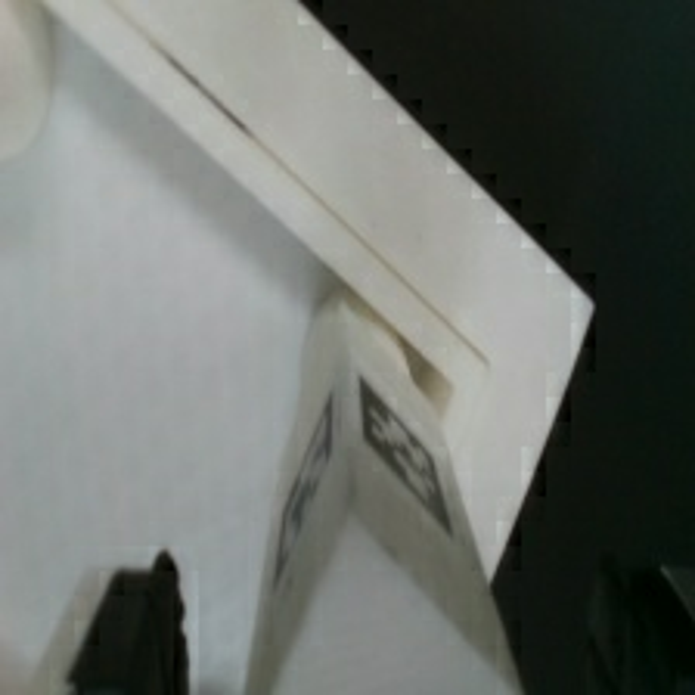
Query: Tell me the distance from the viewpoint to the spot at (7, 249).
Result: 14.6 cm
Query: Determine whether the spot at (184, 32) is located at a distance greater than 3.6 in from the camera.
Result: yes
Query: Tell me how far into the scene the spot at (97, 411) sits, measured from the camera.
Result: 15.5 cm
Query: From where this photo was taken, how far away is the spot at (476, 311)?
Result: 12.8 cm
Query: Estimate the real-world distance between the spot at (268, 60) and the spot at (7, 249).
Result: 9.0 cm
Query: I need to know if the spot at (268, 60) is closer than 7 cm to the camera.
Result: no
